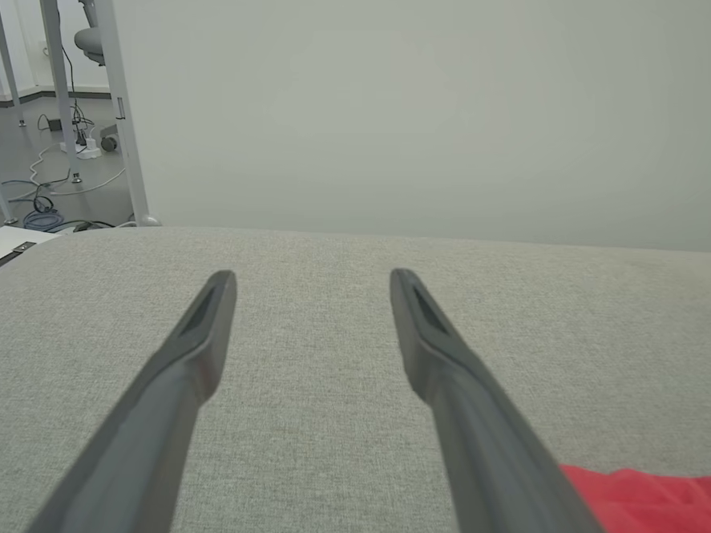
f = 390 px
How far into the scene is pixel x=183, y=122, counting from the camera? [mm] Digits only. -> 596
Of pixel x=17, y=203 and pixel x=286, y=109, which lies nearer to the camera? -> pixel x=286, y=109
Between pixel x=183, y=122 and pixel x=361, y=198, how far is it? [mm] Digits only. -> 320
What is the depth value of pixel x=193, y=70? [mm] Digits only. -> 554
Let me know the depth of pixel x=265, y=159. [mm] Digits only. -> 635
